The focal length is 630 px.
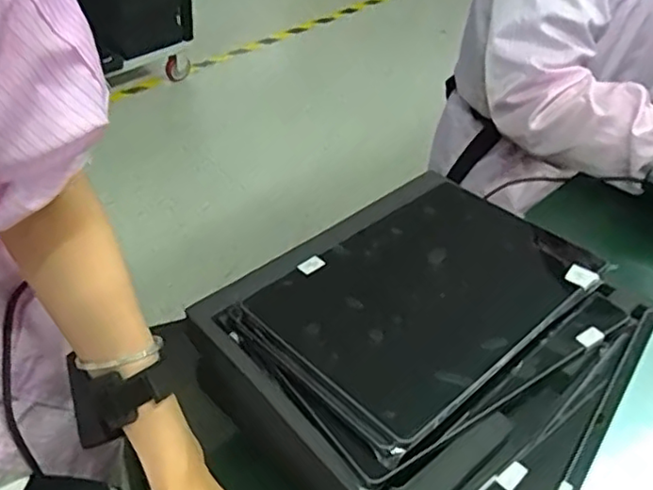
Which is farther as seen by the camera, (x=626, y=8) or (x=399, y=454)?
(x=626, y=8)

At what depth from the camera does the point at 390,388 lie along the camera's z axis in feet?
1.38

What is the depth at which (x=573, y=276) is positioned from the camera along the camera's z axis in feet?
1.69

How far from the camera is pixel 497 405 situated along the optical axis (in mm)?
447

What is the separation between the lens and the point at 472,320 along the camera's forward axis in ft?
1.54

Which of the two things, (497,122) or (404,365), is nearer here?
(404,365)

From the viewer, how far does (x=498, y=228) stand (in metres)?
0.55

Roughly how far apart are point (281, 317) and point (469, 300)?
0.14 metres

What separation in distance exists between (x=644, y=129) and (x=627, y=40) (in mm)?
208

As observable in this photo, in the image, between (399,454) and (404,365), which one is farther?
(404,365)

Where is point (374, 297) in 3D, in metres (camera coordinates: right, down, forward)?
(0.036, 0.040, 0.485)

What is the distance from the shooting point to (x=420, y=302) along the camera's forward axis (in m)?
0.48

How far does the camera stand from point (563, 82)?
0.79 meters

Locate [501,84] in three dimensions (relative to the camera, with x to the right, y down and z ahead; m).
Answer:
(0.219, -0.201, 0.803)

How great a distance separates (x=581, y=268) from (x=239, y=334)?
275mm

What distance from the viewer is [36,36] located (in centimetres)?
27.7

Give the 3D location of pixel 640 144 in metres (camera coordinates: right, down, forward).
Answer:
(0.355, -0.114, 0.737)

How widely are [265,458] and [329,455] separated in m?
0.13

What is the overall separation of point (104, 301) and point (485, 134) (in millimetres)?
777

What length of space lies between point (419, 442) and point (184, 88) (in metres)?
2.26

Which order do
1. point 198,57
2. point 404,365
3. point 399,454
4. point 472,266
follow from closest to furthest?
point 399,454, point 404,365, point 472,266, point 198,57

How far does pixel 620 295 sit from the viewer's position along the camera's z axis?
20.73 inches

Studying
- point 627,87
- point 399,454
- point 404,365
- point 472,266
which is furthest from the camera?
point 627,87
